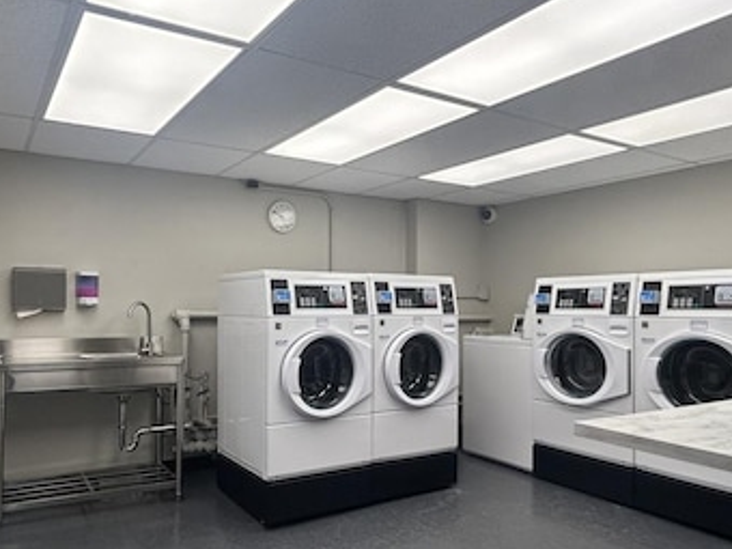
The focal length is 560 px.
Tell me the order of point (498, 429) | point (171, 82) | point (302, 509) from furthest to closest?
point (498, 429) > point (302, 509) > point (171, 82)

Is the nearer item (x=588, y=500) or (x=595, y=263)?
(x=588, y=500)

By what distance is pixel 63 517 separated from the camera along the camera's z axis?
9.89ft

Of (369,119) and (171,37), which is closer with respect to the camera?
(171,37)

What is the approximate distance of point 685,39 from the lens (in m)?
2.37

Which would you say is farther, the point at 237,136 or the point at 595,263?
the point at 595,263

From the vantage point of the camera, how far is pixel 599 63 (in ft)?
8.46

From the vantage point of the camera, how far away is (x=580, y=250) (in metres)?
5.20

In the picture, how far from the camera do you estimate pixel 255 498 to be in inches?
123

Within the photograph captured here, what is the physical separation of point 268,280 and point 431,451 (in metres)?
1.60

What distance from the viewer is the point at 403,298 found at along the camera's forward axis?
12.1 ft

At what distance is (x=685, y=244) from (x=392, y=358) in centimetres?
255

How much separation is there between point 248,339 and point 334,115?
1.37m

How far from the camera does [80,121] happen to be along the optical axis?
2.96 m

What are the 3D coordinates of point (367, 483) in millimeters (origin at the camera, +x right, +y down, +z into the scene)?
(-13, 1291, 3396)

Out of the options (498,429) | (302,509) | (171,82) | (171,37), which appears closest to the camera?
(171,37)

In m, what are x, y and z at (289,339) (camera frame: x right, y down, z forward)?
(-0.45, 0.37, 3.13)

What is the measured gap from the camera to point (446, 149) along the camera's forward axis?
379 cm

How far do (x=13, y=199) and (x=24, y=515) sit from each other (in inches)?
79.0

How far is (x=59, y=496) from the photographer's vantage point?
3.04 metres

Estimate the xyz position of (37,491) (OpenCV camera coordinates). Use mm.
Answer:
(-2039, 1350, 3146)

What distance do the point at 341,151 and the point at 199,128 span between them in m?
1.05

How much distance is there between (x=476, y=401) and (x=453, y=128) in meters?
2.30
